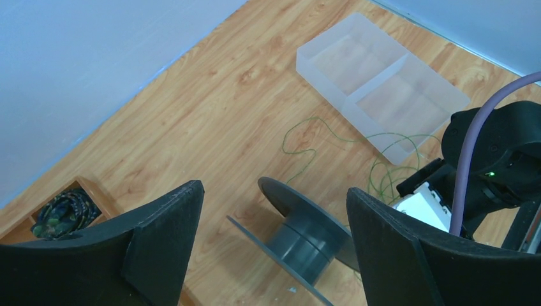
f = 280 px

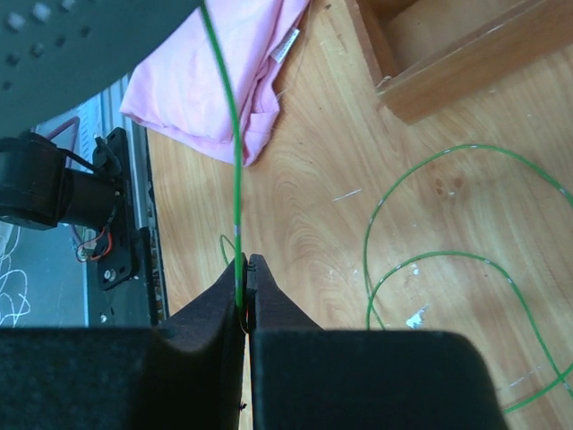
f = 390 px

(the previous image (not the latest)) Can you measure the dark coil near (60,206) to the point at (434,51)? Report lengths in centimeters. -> As the crow flies, the dark coil near (60,206) to the point at (434,51) is 77.2cm.
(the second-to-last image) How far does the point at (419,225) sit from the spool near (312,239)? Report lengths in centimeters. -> The estimated distance from the point at (419,225) to the spool near (312,239) is 24.2cm.
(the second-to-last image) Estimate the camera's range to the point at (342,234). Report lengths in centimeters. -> The distance from the camera to the point at (342,234) is 28.4cm.
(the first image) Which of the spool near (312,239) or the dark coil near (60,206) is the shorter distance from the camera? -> Weighing the spool near (312,239) against the dark coil near (60,206) for camera distance, the nearer is the spool.
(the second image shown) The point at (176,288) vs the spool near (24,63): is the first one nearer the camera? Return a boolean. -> false
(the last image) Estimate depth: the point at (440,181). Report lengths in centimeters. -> The depth of the point at (440,181) is 23.9cm.
